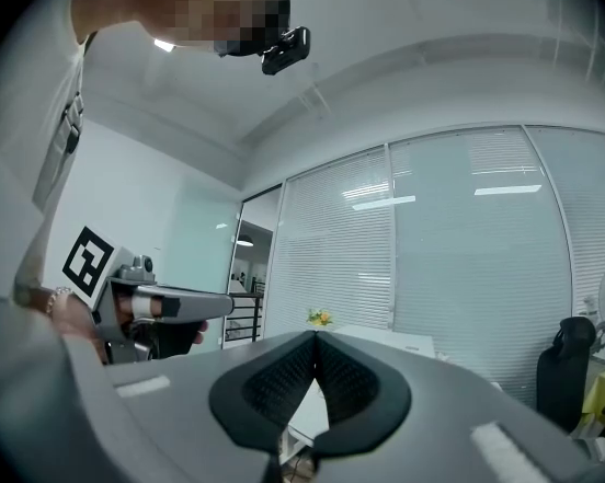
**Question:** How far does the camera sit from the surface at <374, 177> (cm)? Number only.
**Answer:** 113.2

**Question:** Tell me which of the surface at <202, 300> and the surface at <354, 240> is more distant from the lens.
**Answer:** surface at <354, 240>

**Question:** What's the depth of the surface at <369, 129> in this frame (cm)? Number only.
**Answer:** 125.8

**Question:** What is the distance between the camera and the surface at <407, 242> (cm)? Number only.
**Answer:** 86.0

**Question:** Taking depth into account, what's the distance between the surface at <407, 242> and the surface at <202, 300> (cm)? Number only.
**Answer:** 101.0

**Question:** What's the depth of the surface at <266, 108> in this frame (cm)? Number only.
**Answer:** 192.5

